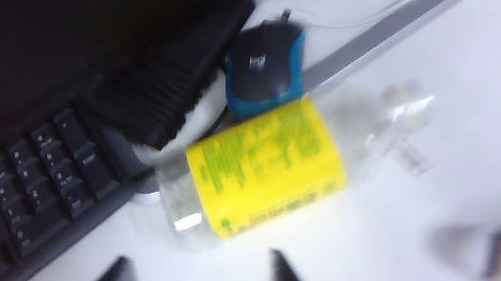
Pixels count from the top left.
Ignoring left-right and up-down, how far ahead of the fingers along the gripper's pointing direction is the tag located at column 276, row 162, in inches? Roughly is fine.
About 5 in
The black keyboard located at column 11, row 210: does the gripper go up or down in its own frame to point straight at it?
Down
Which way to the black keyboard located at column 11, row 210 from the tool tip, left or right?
Left
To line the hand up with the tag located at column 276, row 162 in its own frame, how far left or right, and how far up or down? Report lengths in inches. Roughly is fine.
1 in to the right; 3 in down
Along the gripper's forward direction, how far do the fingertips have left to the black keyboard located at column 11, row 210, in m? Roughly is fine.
About 0.15 m
